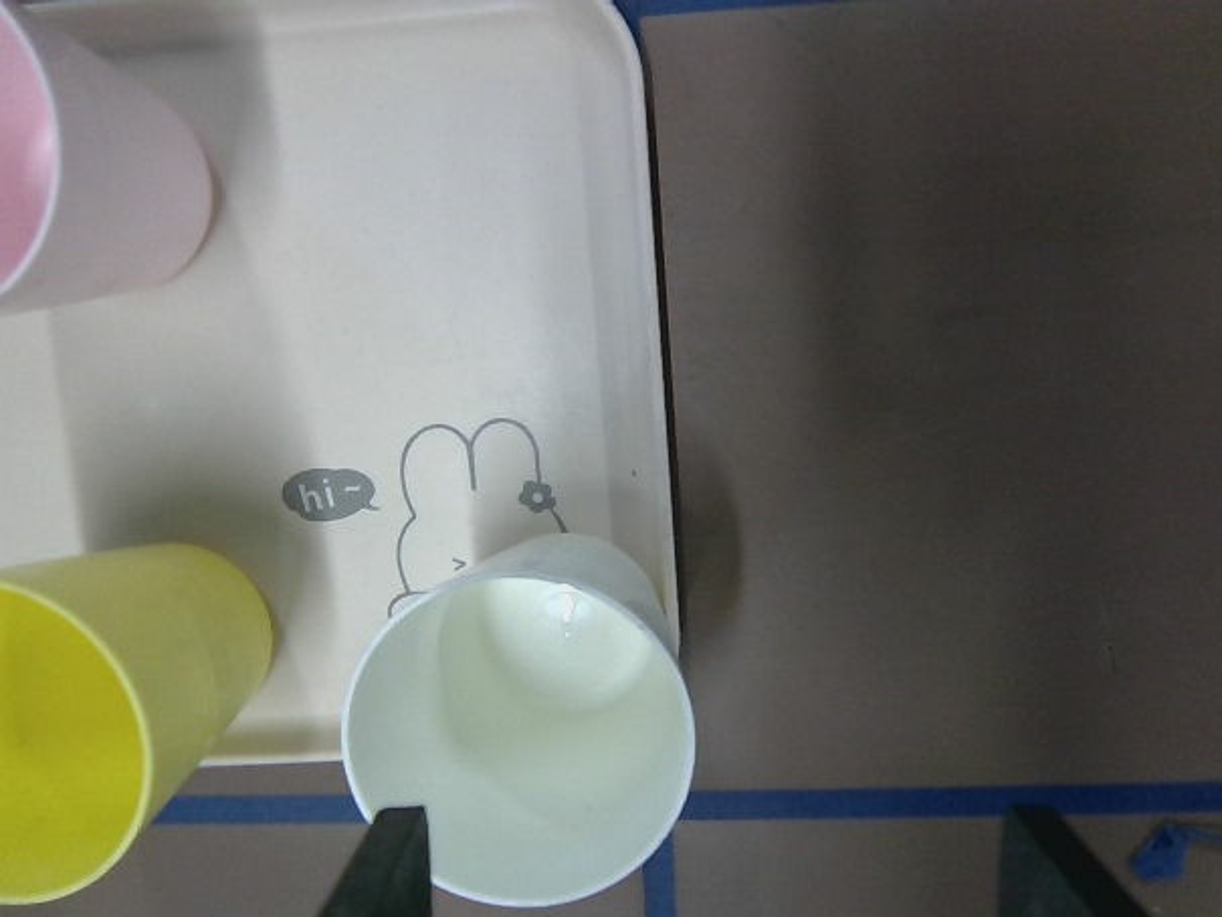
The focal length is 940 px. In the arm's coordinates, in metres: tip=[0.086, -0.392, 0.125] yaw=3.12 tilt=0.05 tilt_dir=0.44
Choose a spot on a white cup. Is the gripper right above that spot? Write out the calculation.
White cup: pixel (518, 705)
Going straight down, the gripper lands at: (714, 622)
Gap right in the image: about -0.059 m
Gap up in the image: about -0.024 m
Image right, in the arm's axes = (cos(yaw), sin(yaw)) = (cos(3.12), sin(3.12)) = (-1.000, 0.022)
Image up, in the arm's axes = (-sin(yaw), cos(yaw)) = (-0.022, -1.000)
Move = gap right * image right + gap up * image up = -0.059 * (-1.000, 0.022) + (-0.024) * (-0.022, -1.000) = (0.060, 0.023) m
Goal = tip + move = (0.086, -0.392) + (0.060, 0.023) = (0.146, -0.369) m
Length of the move = sqrt(0.060^2 + 0.023^2) = 0.064 m
Lined up (within 0.02 m)? 0.064 >= 0.02, so no
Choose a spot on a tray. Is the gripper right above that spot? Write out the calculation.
Tray: pixel (396, 374)
Going straight down, the gripper lands at: (714, 622)
Gap right in the image: about -0.092 m
Gap up in the image: about 0.076 m
Image right, in the arm's axes = (cos(yaw), sin(yaw)) = (cos(3.12), sin(3.12)) = (-1.000, 0.022)
Image up, in the arm's axes = (-sin(yaw), cos(yaw)) = (-0.022, -1.000)
Move = gap right * image right + gap up * image up = -0.092 * (-1.000, 0.022) + 0.076 * (-0.022, -1.000) = (0.090, -0.078) m
Goal = tip + move = (0.086, -0.392) + (0.090, -0.078) = (0.176, -0.470) m
Length of the move = sqrt(0.090^2 + (-0.078)^2) = 0.119 m
Lined up (within 0.02 m)? 0.119 >= 0.02, so no
